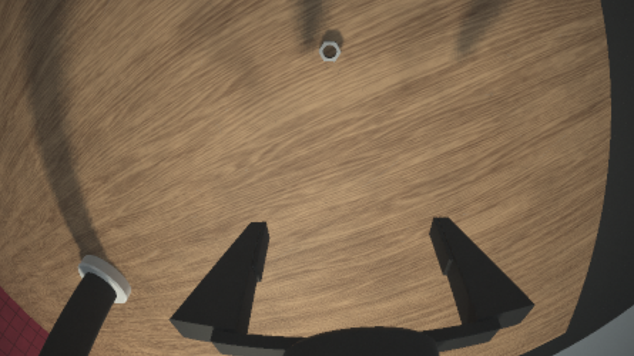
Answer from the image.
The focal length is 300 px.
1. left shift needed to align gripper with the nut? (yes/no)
Yes.
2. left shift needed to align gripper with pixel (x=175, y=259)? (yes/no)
Yes.
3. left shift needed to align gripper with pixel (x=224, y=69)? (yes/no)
Yes.
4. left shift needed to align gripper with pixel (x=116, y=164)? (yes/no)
Yes.
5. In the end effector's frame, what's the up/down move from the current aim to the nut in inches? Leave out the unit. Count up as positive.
+3.0
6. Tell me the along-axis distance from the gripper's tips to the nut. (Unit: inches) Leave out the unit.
3.0
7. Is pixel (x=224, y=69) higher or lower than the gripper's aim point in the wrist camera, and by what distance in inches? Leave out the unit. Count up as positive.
+2.7
